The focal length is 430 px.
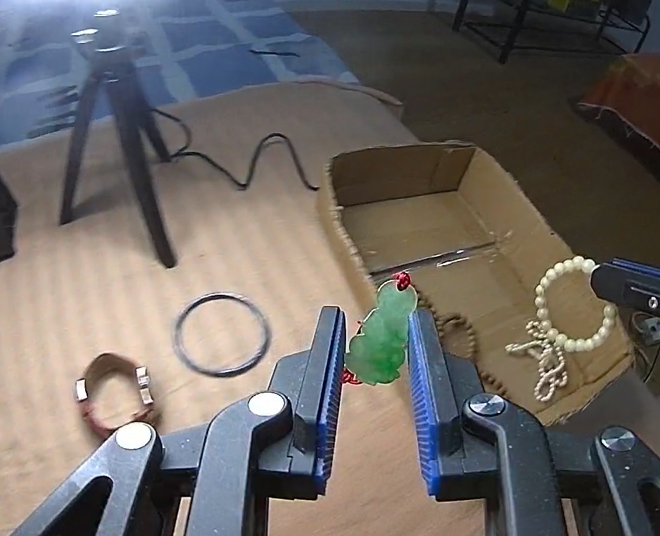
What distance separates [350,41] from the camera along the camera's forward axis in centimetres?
142.8

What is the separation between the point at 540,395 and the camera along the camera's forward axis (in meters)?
0.305

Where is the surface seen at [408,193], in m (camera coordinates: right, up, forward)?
(0.078, 0.074, 0.422)

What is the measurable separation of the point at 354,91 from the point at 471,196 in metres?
0.247

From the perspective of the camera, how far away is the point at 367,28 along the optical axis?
1533 mm

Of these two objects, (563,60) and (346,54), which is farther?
(563,60)

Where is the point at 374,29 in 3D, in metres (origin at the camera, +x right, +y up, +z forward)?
(0.166, 0.949, 1.545)

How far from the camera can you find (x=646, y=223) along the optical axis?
40.67 inches

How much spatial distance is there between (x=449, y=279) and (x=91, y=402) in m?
0.304

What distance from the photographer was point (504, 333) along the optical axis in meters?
0.342

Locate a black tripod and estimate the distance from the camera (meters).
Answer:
(134, 147), 0.294 meters

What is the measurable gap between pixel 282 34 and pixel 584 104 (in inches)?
49.74

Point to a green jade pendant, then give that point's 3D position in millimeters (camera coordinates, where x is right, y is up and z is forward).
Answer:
(383,343), at (15, -22, 121)

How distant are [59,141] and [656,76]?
168.1 centimetres

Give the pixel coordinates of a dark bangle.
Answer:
[221,333]

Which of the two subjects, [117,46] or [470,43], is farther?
[470,43]

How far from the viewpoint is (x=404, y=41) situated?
1509 millimetres

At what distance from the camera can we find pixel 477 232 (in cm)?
40.9

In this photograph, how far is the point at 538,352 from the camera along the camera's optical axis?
324 mm

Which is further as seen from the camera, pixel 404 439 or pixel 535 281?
pixel 535 281
